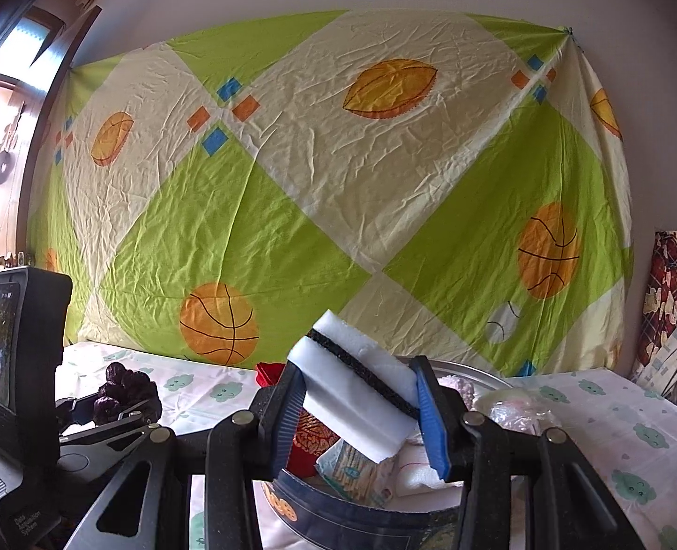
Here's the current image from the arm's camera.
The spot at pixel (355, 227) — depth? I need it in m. 0.402 m
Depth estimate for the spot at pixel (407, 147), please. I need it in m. 0.383 m
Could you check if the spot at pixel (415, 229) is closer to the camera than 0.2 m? no
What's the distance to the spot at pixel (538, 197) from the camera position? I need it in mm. 385 mm
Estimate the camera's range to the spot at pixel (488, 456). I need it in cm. 5.2 cm
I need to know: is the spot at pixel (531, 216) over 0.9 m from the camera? no
